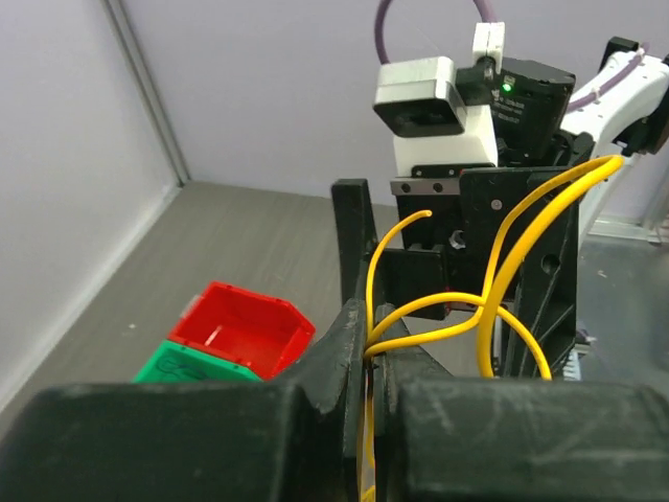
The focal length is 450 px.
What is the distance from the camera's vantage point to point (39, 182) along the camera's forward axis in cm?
75.4

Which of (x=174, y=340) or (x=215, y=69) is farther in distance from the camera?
(x=215, y=69)

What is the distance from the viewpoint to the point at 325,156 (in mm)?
950

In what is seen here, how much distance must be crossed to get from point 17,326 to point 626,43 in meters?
0.918

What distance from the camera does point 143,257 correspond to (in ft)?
3.011

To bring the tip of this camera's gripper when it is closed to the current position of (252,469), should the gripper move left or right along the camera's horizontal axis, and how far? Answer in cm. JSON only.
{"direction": "left", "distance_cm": 1.6}

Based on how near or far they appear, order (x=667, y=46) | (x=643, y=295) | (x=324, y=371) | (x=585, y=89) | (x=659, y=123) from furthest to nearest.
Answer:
1. (x=643, y=295)
2. (x=667, y=46)
3. (x=659, y=123)
4. (x=585, y=89)
5. (x=324, y=371)

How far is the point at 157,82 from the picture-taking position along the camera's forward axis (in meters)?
0.936

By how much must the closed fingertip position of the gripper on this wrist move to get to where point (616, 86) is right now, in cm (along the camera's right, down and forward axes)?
(25.4, -17.4, 25.2)

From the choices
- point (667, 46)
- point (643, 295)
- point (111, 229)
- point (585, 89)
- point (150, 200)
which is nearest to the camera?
point (585, 89)

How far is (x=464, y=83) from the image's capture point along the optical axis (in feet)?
0.718

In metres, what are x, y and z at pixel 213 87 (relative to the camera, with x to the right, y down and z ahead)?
(-0.234, -0.321, 0.909)

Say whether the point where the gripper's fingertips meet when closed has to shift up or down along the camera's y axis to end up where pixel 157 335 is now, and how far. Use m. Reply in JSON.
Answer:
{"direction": "down", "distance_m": 0.123}

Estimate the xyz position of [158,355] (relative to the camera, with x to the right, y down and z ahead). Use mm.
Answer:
(-248, 148, 662)

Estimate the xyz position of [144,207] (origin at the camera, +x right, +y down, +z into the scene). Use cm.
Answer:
(-40.2, -9.2, 100.0)

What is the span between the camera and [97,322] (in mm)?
814

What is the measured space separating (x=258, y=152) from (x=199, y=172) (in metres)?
0.178

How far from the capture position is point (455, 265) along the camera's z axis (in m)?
0.286

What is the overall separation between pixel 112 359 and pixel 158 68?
0.555 metres

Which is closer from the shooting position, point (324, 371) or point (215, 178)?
point (324, 371)

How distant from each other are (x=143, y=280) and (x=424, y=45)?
2.152 ft

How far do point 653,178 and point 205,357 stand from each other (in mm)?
828

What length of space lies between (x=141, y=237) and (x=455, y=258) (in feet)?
2.711

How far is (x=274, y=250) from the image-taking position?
0.900 metres

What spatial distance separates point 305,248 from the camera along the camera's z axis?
2.937ft

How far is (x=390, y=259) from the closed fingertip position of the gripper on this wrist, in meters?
0.145

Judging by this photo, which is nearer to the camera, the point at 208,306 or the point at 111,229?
the point at 208,306
